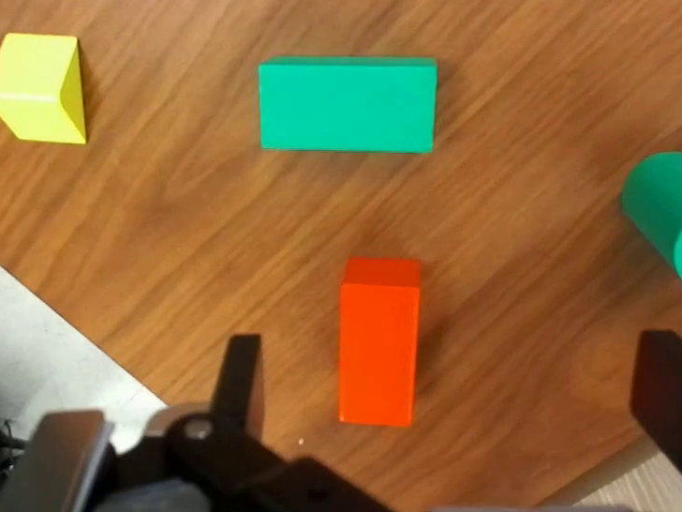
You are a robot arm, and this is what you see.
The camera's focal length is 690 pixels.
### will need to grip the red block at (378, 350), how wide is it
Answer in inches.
1.2in

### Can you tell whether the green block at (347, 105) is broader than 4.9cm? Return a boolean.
False

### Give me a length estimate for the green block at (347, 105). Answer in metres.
0.063m

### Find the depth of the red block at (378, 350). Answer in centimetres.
27.1cm

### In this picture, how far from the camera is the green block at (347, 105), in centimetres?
24.3cm

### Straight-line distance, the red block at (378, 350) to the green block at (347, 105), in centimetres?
9.4cm

